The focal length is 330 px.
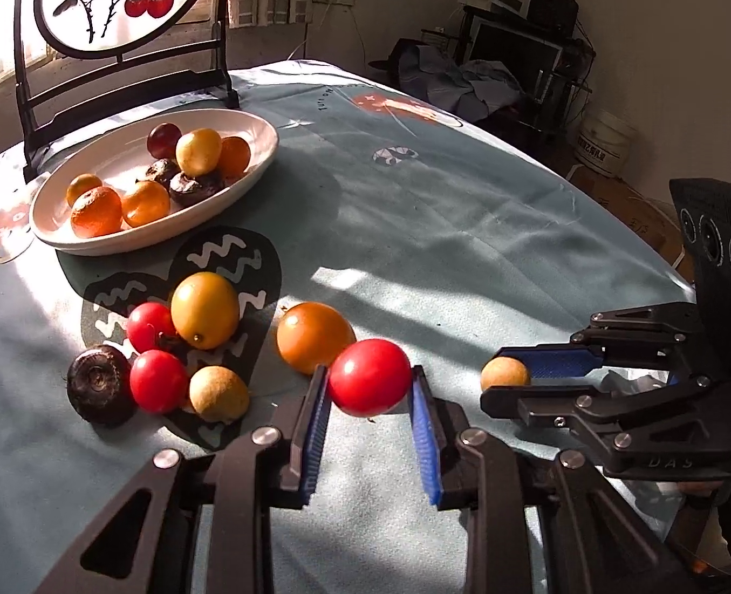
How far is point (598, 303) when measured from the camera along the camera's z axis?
0.225m

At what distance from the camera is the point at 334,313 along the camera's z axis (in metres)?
0.160

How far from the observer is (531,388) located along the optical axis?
5.15 inches

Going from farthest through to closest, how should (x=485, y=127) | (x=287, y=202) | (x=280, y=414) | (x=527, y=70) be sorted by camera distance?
(x=527, y=70), (x=485, y=127), (x=287, y=202), (x=280, y=414)

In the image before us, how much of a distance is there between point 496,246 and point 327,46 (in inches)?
48.39

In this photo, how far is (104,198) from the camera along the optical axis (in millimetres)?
175

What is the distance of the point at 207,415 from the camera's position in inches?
5.11

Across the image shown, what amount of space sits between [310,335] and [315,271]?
0.253 ft

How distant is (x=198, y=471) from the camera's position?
0.070m

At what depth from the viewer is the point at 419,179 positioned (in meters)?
0.300

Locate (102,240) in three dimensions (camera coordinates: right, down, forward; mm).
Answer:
(-168, -35, 160)

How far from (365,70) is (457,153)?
1.145 metres

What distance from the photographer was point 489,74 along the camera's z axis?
1.040 meters

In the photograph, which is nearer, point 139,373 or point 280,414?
point 280,414

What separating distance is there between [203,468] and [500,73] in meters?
1.476

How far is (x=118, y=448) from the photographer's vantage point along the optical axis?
0.388 ft

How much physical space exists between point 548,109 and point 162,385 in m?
1.461

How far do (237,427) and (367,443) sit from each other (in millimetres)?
62

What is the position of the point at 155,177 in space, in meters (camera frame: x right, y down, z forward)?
(-0.176, -0.099, 0.224)

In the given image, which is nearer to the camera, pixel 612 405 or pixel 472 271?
pixel 612 405

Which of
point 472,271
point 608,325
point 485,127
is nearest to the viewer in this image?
point 608,325

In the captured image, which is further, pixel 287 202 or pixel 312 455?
pixel 287 202

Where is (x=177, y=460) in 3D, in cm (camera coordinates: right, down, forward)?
(-4.6, 4.0, 6.5)
